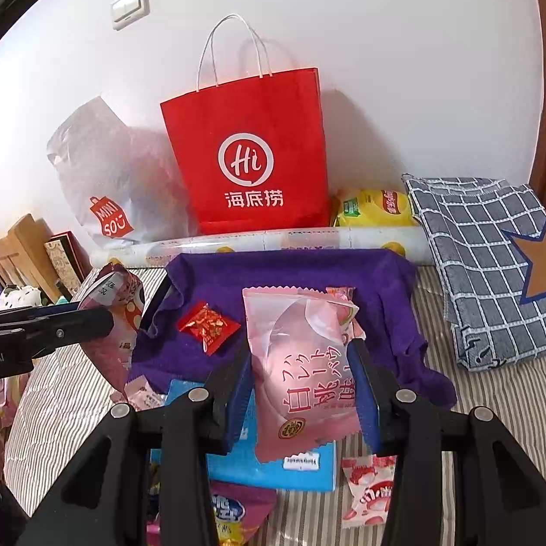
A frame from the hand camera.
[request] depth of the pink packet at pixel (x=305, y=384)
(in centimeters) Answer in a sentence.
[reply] Seen from the camera, the pink packet at pixel (x=305, y=384) lies at a depth of 9.0 cm.
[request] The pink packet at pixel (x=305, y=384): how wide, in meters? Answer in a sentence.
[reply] A grasp on the pink packet at pixel (x=305, y=384) requires a jaw opening of about 0.037 m.
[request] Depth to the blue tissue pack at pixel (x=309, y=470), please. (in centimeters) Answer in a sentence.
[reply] Measured from the camera, the blue tissue pack at pixel (x=309, y=470) is 15.6 cm away.
